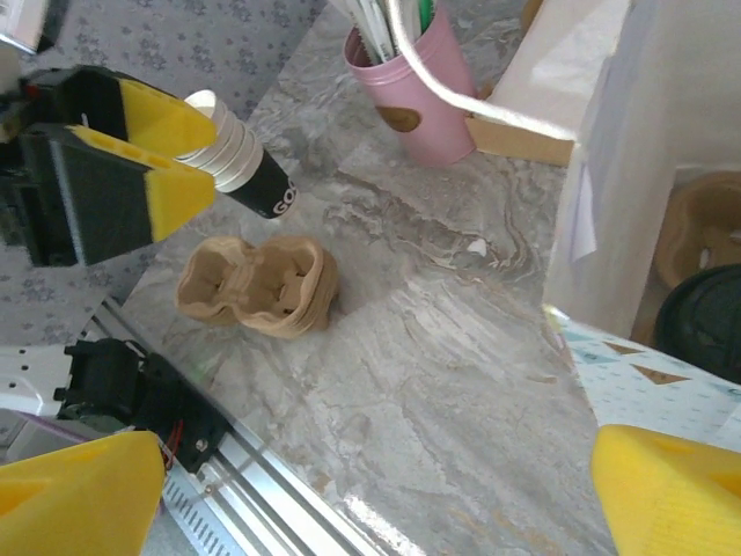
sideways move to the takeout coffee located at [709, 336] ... Right: 16.6 cm.
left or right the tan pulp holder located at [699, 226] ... Right.
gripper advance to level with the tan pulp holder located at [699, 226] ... 26.3 cm.
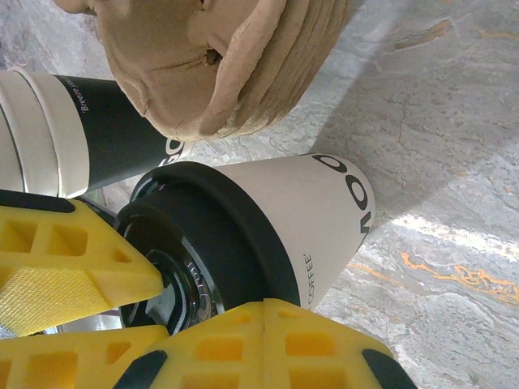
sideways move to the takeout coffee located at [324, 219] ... Right: 2.5 cm.
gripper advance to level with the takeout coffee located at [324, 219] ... 4.0 cm.
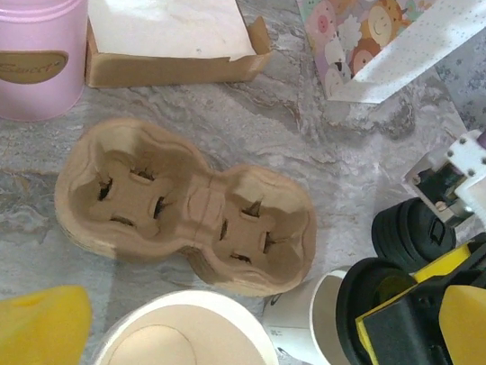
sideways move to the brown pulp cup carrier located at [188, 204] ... Left: 6.1 cm.
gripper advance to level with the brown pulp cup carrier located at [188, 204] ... 17.7 cm.
